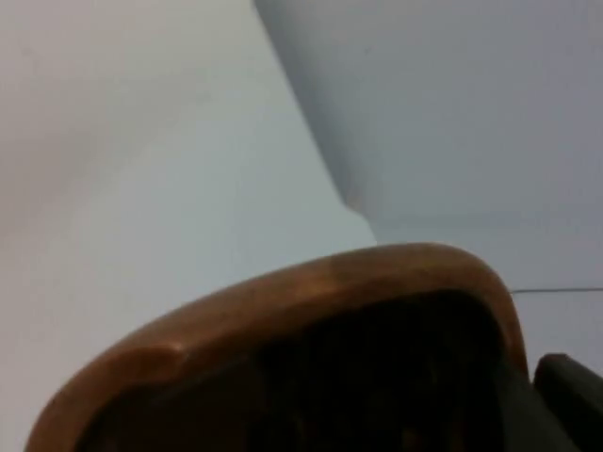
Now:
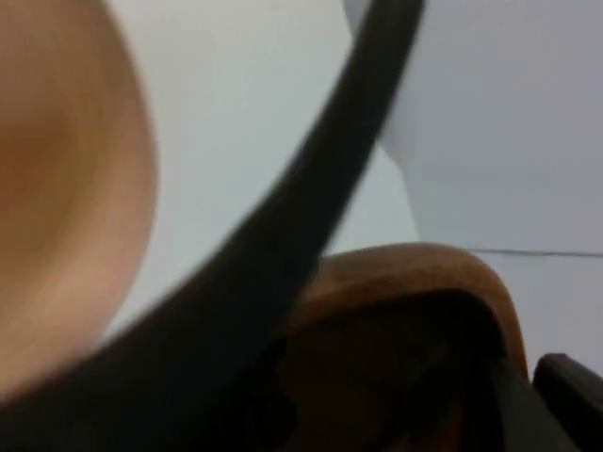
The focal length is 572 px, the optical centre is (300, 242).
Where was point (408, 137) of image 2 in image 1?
[367, 194]
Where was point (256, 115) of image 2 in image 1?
[192, 209]
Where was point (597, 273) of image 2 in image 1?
[568, 311]
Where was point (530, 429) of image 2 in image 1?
on the gripper
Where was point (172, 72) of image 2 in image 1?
[94, 192]
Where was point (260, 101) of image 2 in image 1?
[195, 195]
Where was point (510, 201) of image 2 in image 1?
[471, 247]
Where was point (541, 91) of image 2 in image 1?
[475, 144]
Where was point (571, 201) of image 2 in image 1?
[527, 244]
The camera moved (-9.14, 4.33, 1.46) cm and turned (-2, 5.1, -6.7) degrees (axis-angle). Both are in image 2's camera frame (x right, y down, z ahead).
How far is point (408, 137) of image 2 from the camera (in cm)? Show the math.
Match in image 1: (367, 194)
Lens distortion: small
Corrected for the turn = (367, 194) rotated by (2, -5.1, 6.7) degrees = (322, 179)
Shift in x = 322 - 408 = -86 px
Pixels from centre = 322 - 300 = 22 px
Depth = (focal length * move right - pixels from centre * move ahead) / shift = (572 * (-9.14) - 22 * 1.46) / (-86) = (-5228.08 - 32.12) / (-86) = -5260.2 / (-86) = 61.2 cm
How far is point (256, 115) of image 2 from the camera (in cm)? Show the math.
Match in image 1: (192, 209)
Lens distortion: small
Corrected for the turn = (192, 209) rotated by (2, -5.1, 6.7) degrees = (144, 172)
Shift in x = 144 - 256 = -112 px
Pixels from centre = 144 - 300 = -156 px
Depth = (focal length * move right - pixels from centre * move ahead) / shift = (572 * (-9.14) - (-156) * 1.46) / (-112) = (-5228.08 - (-227.76)) / (-112) = -5000.32 / (-112) = 44.6 cm
